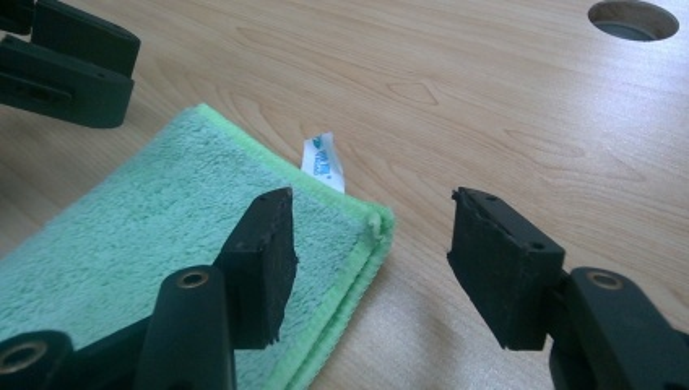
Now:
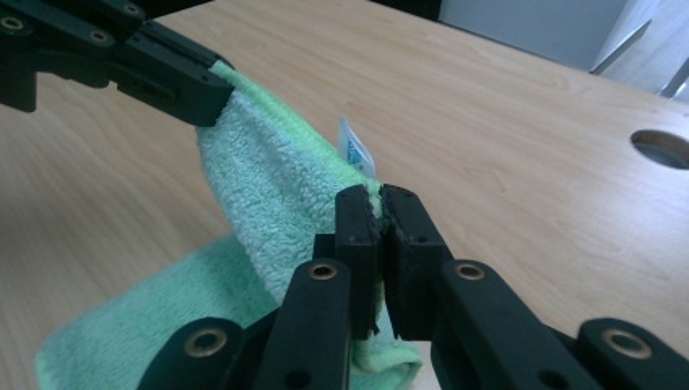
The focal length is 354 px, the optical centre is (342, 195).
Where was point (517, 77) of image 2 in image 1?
out of view
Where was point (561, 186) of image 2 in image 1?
[507, 85]
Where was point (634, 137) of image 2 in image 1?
[592, 13]
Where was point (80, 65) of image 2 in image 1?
moved
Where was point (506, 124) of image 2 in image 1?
[436, 22]
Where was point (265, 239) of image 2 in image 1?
moved
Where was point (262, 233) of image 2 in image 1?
moved
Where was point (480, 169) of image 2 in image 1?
[405, 82]
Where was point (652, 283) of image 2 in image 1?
[627, 189]
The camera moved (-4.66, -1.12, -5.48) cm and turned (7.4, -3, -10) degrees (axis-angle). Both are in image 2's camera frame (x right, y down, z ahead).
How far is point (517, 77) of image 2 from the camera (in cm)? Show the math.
Same point in image 1: out of view, so can't triangulate
Estimated depth ≈ 35.1 cm
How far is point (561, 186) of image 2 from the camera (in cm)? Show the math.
Same point in image 1: (507, 85)
Lens distortion: small
Without the rotation = (507, 85) rotated by (-7.4, 3, 10) degrees = (538, 163)
Disparity in x = 538 − 561 = -23 px
Pixels from centre = 538 − 342 = 196 px
Depth = (focal length × move right − pixels from centre × move ahead) ÷ disparity = (354 × (-4.66) − 196 × (-5.48)) ÷ (-23) = (-1649.64 − (-1074.08)) ÷ (-23) = -575.56 ÷ (-23) = 25.0 cm
